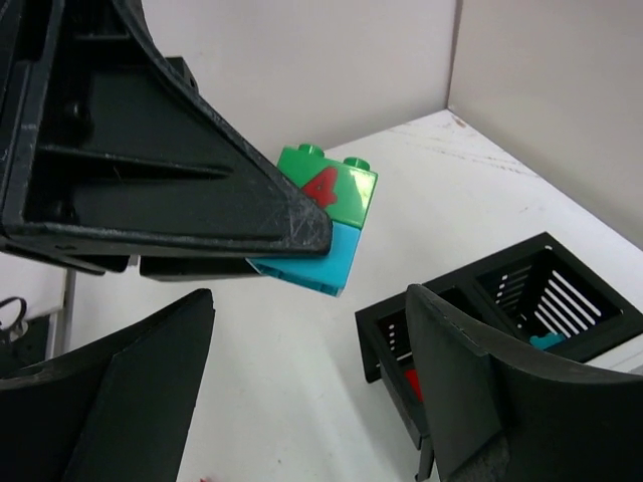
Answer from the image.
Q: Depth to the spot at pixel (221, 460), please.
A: The z-distance from the camera to the spot at pixel (221, 460) is 15.1 inches.
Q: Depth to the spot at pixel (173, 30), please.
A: The z-distance from the camera to the spot at pixel (173, 30) is 21.6 inches.
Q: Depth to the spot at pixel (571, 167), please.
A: The z-distance from the camera to the spot at pixel (571, 167) is 22.3 inches.
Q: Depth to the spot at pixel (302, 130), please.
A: The z-distance from the camera to the spot at pixel (302, 130) is 28.6 inches.
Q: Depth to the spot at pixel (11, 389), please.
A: The z-distance from the camera to the spot at pixel (11, 389) is 2.3 inches.
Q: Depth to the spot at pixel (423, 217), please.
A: The z-distance from the camera to the spot at pixel (423, 217) is 22.5 inches.
